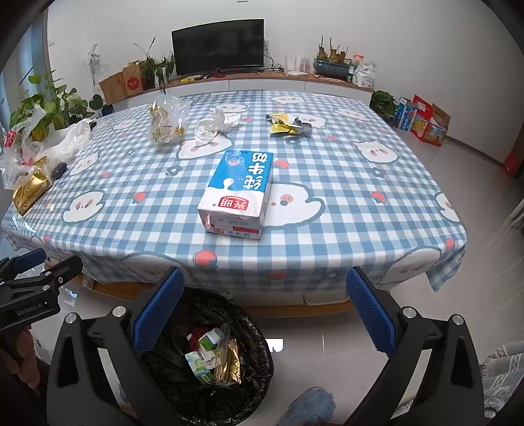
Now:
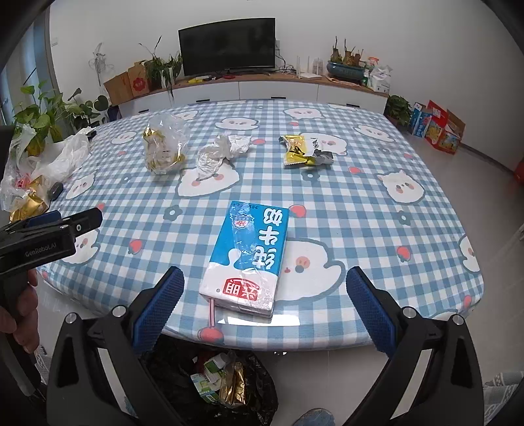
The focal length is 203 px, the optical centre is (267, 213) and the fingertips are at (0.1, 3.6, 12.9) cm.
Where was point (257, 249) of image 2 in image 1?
[247, 177]
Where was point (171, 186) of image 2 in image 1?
[172, 153]
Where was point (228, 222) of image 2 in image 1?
[223, 162]
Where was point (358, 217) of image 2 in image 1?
[335, 169]
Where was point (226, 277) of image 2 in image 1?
[221, 196]
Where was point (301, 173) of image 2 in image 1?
[284, 140]
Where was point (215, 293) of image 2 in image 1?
[211, 207]
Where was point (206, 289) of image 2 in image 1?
[204, 205]
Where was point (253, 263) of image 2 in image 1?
[243, 186]
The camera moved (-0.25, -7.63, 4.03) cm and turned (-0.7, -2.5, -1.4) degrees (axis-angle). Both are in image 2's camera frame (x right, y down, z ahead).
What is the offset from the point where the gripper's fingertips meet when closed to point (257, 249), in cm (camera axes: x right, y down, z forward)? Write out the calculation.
Match in image 1: (247, 177)
Lens distortion: small
With the camera's turn undone = (247, 177) rotated by (0.7, 2.5, 1.4) degrees = (257, 174)
Shift in y = 174 - 249 = -75 px
Pixels from centre = 174 - 213 = -39 px
Depth = (focal length * move down - pixels from centre * move ahead) / shift = (203 * (-7.63) - (-39) * 4.03) / (-75) = (-1548.89 - (-157.17)) / (-75) = -1391.72 / (-75) = 18.6 cm
Right of the camera = (x - centre x) * depth / focal length = (257 - 267) * 18.6 / 203 = -0.9 cm
Down from the camera = (y - centre y) * depth / focal length = (249 - 213) * 18.6 / 203 = 3.3 cm
Offset = (right, down, depth) - fingertips = (-0.9, 3.3, 18.6) - (0.1, 3.6, 12.9) = (-1.0, -0.3, 5.7) cm
Between the fingers? no
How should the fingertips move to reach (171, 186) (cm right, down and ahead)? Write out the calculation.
Match in image 1: (172, 153)
Lens distortion: too large to triangulate
Depth: about 30.1 cm
Right of the camera: about -15.5 cm
Down from the camera: about -4.4 cm
Offset = (right, down, depth) - fingertips = (-15.5, -4.4, 30.1) - (0.1, 3.6, 12.9) = (-15.6, -8.0, 17.2) cm
Between the fingers? no
